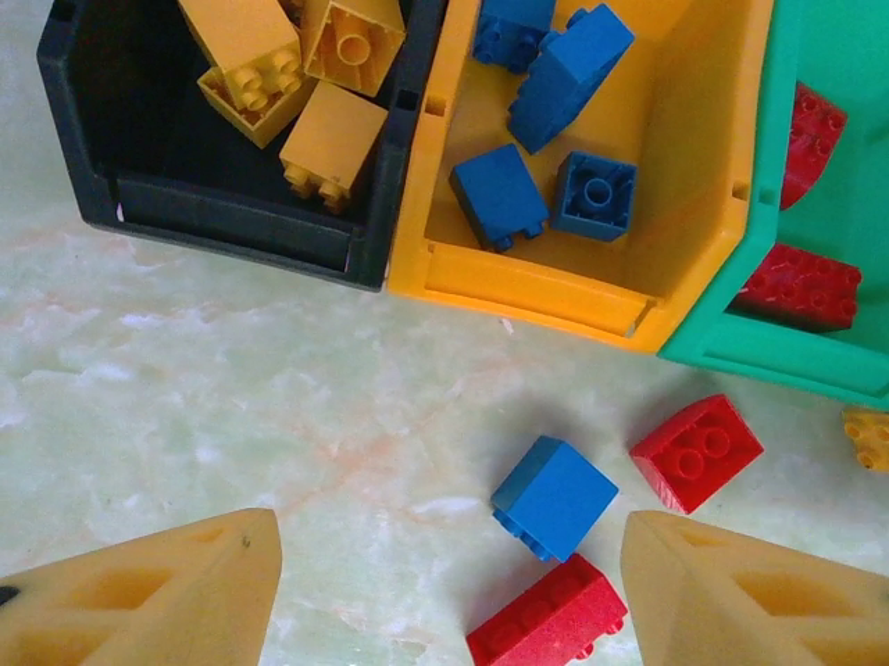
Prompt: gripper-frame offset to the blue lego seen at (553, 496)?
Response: Right: 42mm / down: 94mm / forward: 94mm.

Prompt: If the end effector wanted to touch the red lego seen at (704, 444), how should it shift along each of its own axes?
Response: Right: 114mm / down: 92mm / forward: 124mm.

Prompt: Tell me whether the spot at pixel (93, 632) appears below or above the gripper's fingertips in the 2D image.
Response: Below.

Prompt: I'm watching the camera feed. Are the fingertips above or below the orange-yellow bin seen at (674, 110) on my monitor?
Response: Below.

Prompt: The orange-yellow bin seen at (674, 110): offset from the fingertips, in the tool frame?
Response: Right: 101mm / up: 40mm / forward: 200mm.

